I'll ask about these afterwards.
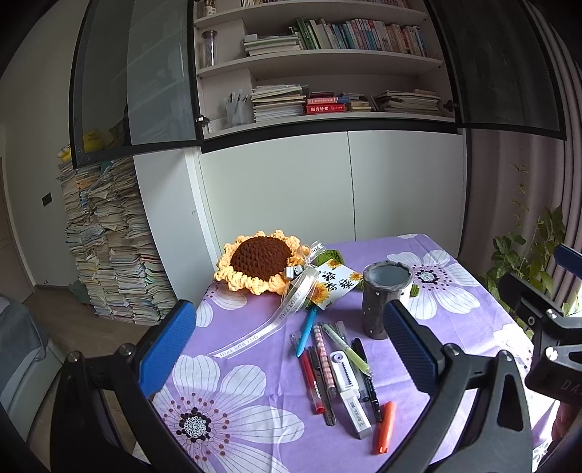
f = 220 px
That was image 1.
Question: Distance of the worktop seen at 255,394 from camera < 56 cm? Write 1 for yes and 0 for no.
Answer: 1

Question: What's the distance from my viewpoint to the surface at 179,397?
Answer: about 21.7 cm

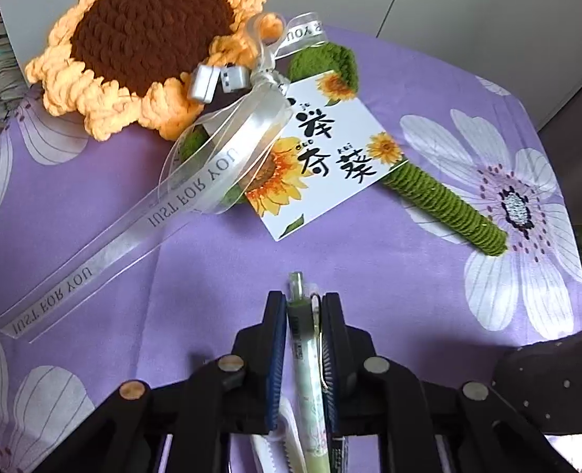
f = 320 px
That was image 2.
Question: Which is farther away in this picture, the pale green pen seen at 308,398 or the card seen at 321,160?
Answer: the card

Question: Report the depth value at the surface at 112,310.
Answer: about 15.9 cm

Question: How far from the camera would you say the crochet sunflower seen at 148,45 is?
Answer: about 16.8 cm

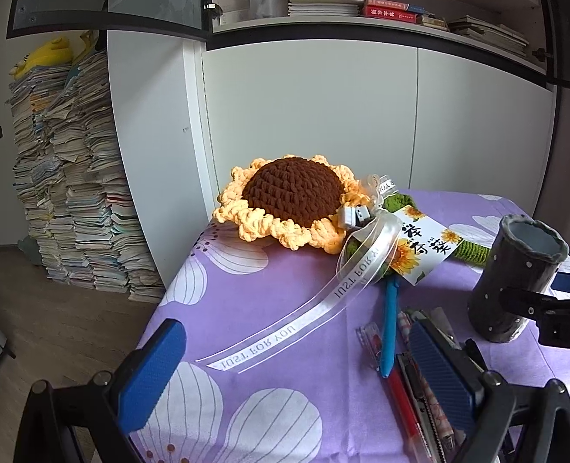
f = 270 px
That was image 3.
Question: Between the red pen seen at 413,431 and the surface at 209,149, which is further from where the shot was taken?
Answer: the surface at 209,149

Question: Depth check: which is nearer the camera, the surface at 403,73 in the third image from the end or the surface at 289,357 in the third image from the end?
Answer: the surface at 289,357 in the third image from the end

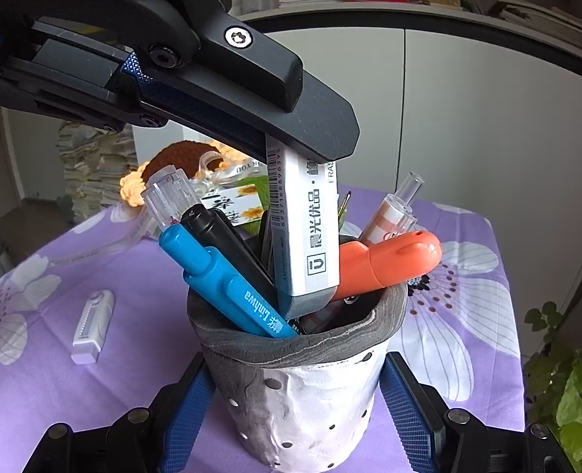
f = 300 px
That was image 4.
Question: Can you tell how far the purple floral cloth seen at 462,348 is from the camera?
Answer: about 17.9 cm

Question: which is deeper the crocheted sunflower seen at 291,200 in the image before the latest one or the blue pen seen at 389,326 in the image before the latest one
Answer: the crocheted sunflower

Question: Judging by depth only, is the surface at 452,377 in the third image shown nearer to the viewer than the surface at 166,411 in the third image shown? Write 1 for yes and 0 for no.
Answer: 1

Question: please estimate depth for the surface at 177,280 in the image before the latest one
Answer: about 27.9 cm

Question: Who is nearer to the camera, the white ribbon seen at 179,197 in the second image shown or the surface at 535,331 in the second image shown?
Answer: the white ribbon seen at 179,197 in the second image shown

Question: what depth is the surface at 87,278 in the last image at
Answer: about 26.9 cm

